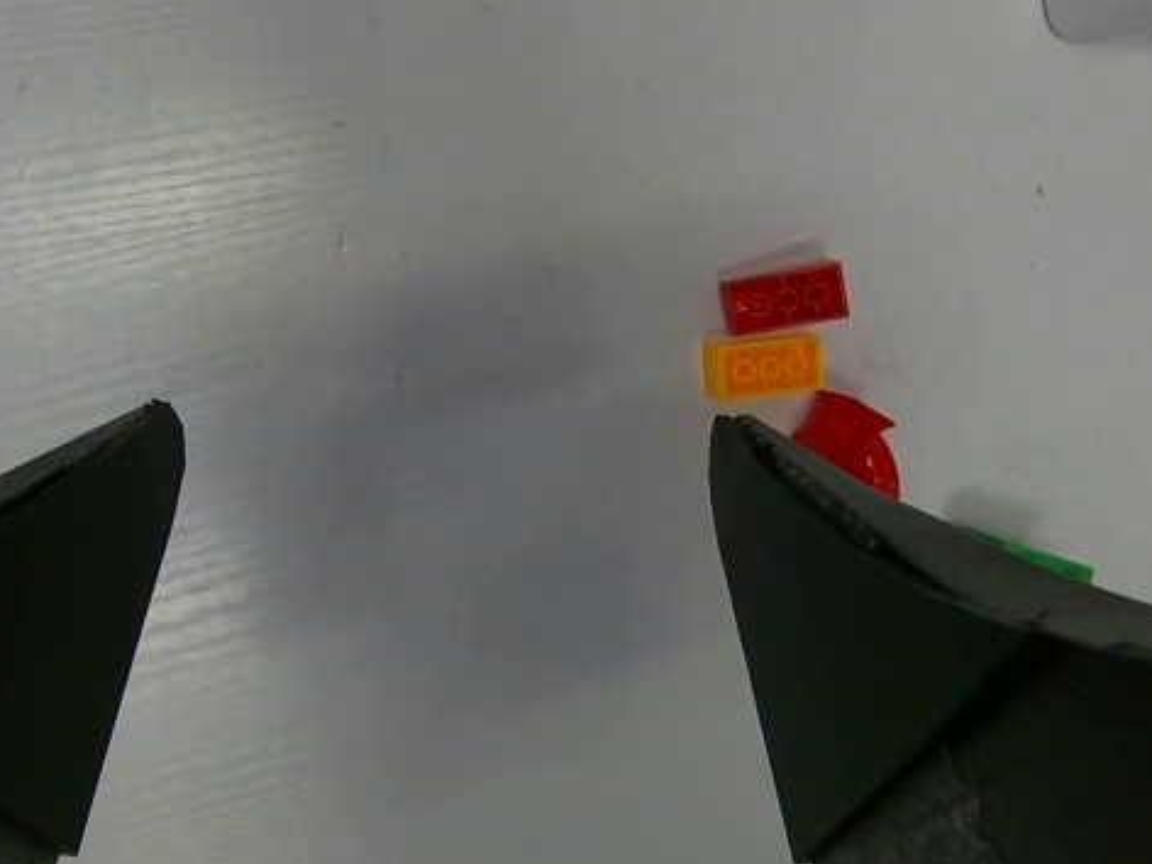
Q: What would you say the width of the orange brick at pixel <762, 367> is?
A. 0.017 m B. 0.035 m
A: A
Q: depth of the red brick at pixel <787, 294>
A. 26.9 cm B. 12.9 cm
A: A
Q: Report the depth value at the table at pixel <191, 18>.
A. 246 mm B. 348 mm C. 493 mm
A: A
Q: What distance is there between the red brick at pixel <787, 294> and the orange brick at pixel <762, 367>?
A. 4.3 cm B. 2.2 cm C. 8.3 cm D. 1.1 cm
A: B
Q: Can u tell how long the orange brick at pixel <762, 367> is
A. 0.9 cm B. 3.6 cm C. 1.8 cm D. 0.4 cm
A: B
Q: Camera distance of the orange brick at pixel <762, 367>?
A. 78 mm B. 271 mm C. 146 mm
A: B
